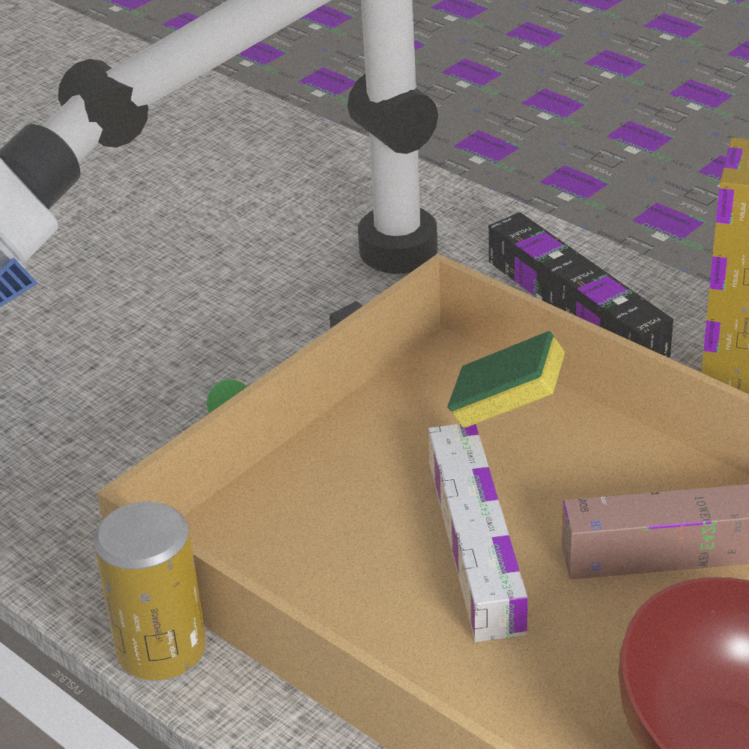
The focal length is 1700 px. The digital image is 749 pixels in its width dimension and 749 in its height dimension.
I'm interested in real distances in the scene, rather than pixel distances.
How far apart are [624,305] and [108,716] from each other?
1.008 m

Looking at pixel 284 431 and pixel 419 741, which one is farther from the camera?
pixel 284 431

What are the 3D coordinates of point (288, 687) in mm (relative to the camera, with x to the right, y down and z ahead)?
(-61, 224, 1217)

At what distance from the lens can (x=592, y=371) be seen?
143.2 centimetres

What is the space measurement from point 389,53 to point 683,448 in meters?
0.426

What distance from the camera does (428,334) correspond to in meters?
1.530

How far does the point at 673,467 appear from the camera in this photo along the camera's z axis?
1.378m

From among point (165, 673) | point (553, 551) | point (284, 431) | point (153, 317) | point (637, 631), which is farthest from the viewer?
point (153, 317)

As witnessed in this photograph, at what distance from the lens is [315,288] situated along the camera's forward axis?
160.0 centimetres

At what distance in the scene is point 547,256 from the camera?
1.549m

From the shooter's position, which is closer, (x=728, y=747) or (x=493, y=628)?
(x=728, y=747)

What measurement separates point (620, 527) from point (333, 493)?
0.244m

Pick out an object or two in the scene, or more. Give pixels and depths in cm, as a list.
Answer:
- sponge (506, 380): 133.1 cm

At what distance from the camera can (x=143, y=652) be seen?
1204 mm

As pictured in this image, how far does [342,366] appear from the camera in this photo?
1.446 meters

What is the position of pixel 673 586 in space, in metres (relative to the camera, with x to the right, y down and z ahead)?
(0.201, 0.143, 1.142)

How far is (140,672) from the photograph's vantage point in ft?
4.000

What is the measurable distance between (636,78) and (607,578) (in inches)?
89.25
